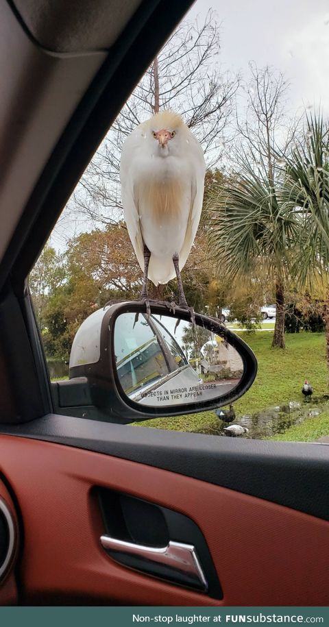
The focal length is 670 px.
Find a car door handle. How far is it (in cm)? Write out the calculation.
Pixel: (160, 560)
Edge pixels: (101, 543), (203, 573)
Apparent span = √((203 − 101)² + (573 − 543)²) = 106 px
True span ≈ 11.5 cm
Depth = focal length × true span / apparent span = 670 × 11.5 / 106 = 72.7 cm
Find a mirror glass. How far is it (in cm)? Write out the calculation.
Pixel: (173, 361)
Edge pixels: (114, 346), (240, 377)
Apparent span = √((240 − 114)² + (377 − 346)²) = 130 px
True span ≈ 15.1 cm
Depth = focal length × true span / apparent span = 670 × 15.1 / 130 = 77.8 cm
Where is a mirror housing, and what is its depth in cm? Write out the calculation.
Pixel: (178, 364)
Edge pixels: (70, 356), (255, 375)
Apparent span = √((255 − 70)² + (375 − 356)²) = 186 px
True span ≈ 22.2 cm
Depth = focal length × true span / apparent span = 670 × 22.2 / 186 = 80.0 cm
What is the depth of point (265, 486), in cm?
69.9
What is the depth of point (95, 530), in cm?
75.4
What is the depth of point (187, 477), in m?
0.730
